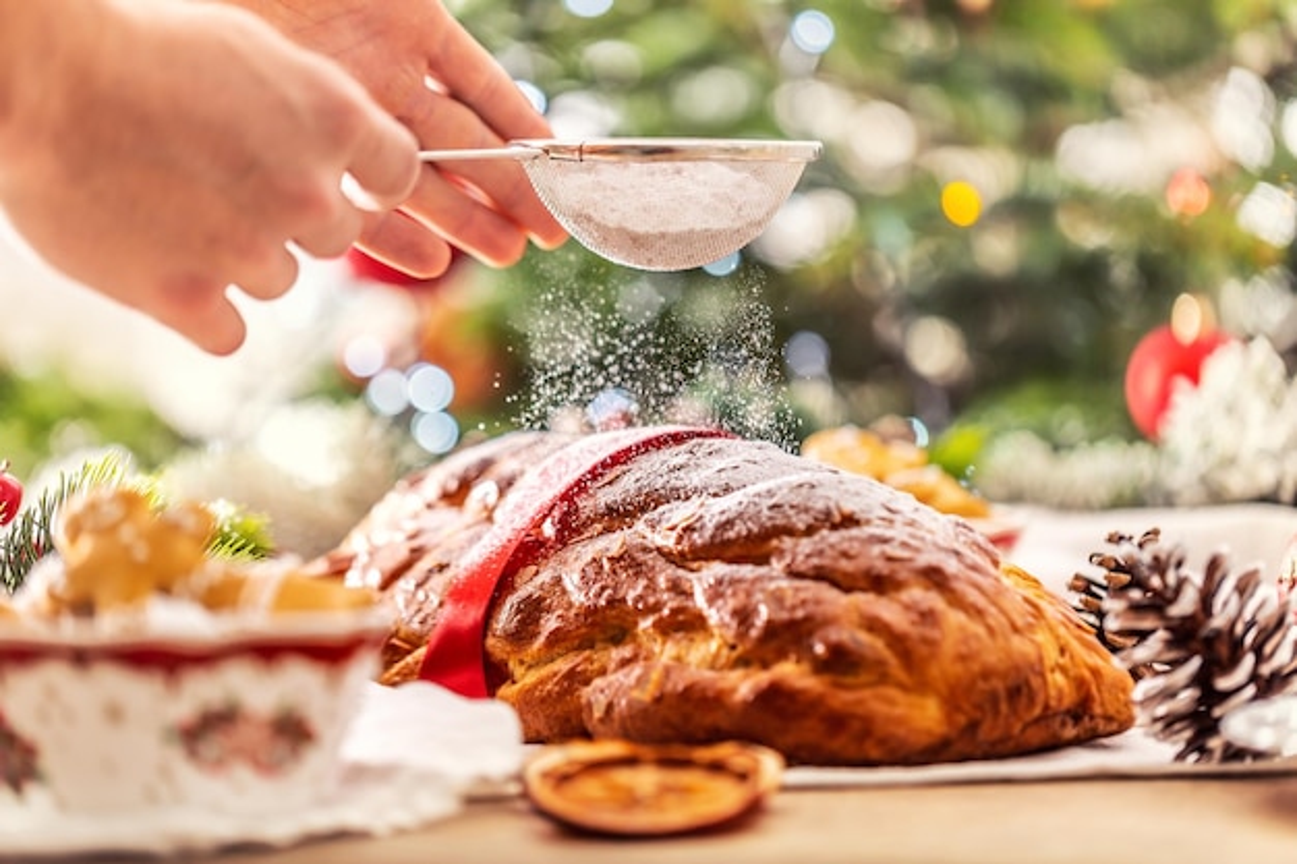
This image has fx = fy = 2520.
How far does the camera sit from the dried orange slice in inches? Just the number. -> 25.2
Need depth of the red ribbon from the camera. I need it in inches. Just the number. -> 31.4
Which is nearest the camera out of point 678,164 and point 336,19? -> point 678,164
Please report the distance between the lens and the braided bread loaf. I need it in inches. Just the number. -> 28.4
